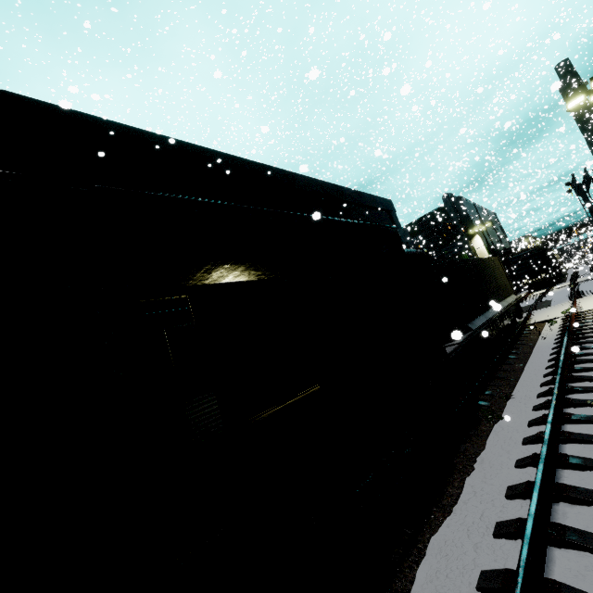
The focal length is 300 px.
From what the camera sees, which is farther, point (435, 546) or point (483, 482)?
point (483, 482)

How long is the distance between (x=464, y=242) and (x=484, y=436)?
38.6 metres

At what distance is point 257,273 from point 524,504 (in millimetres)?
6213

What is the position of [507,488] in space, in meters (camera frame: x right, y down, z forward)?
(2.94, 2.68, 4.13)

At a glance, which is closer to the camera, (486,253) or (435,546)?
(435,546)

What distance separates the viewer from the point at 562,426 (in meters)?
5.23

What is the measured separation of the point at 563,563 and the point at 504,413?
14.8 feet

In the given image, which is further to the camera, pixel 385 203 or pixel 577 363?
pixel 385 203

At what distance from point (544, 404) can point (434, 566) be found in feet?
14.6

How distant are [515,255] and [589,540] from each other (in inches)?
1635

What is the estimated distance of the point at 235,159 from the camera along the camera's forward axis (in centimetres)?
1202

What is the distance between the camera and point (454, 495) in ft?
15.1

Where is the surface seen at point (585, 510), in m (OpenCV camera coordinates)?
(3.31, 2.45, 3.40)

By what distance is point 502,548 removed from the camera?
10.7 feet

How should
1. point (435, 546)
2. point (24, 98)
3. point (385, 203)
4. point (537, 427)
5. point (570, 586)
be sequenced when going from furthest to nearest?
1. point (385, 203)
2. point (24, 98)
3. point (537, 427)
4. point (435, 546)
5. point (570, 586)

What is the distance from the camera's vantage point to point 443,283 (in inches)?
390

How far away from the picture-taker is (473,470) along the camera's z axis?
5090mm

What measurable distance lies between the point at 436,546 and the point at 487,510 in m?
0.84

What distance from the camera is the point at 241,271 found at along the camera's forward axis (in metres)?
6.78

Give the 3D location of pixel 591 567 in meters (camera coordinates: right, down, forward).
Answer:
(2.74, 2.52, 2.75)

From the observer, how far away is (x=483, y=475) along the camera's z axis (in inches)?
190

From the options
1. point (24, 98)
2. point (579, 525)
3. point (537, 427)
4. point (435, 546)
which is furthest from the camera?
point (24, 98)

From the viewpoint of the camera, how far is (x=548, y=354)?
9.81 metres
